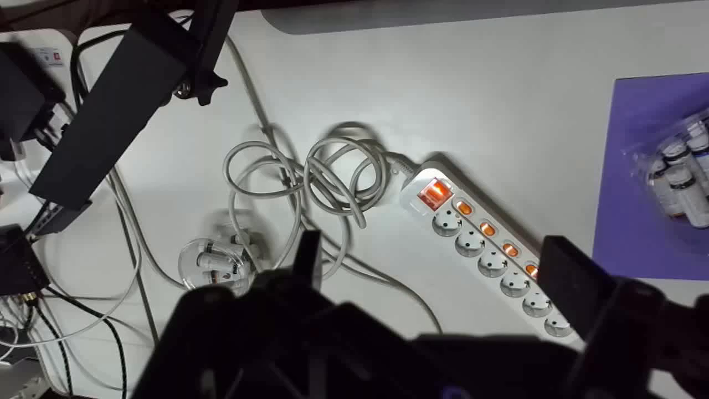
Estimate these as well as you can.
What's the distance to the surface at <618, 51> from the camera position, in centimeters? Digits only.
46.2
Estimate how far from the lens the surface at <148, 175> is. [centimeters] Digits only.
67.0
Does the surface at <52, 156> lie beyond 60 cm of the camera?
no
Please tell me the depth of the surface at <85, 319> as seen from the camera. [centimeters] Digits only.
83.1
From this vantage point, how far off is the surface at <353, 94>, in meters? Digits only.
0.546
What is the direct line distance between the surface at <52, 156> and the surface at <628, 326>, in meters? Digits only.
0.309
